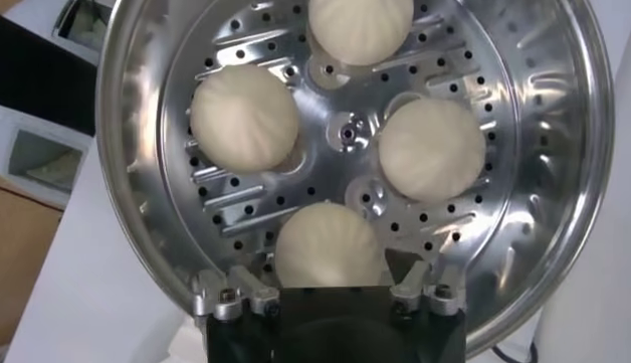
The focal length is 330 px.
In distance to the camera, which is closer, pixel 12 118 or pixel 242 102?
pixel 242 102

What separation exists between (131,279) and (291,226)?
0.258 metres

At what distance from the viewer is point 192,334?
0.198m

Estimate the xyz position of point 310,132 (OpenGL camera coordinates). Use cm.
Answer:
(-0.3, 3.7, -25.1)

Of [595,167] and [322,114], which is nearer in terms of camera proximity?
[595,167]

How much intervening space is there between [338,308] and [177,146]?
0.551 ft

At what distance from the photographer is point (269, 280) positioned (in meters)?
0.262

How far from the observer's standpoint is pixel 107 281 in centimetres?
38.1

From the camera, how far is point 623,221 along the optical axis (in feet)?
1.402

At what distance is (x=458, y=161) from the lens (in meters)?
0.210

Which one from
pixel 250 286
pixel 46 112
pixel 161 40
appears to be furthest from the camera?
pixel 46 112

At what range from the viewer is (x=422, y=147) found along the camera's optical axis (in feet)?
0.725

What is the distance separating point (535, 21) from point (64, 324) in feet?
1.755

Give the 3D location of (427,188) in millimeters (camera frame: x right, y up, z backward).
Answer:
(75, -5, -222)

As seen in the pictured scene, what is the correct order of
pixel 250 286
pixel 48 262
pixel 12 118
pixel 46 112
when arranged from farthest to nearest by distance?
pixel 12 118 → pixel 46 112 → pixel 48 262 → pixel 250 286

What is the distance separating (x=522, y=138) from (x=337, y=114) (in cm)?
13.7

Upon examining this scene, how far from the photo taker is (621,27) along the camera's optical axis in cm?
44.4

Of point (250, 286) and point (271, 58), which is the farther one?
point (271, 58)

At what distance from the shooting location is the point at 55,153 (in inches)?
37.37

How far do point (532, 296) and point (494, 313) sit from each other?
2.3 centimetres

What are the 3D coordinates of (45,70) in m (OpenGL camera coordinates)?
(-0.570, 0.233, -0.699)

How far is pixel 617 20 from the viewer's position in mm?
444

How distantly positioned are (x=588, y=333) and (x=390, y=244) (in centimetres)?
36.6
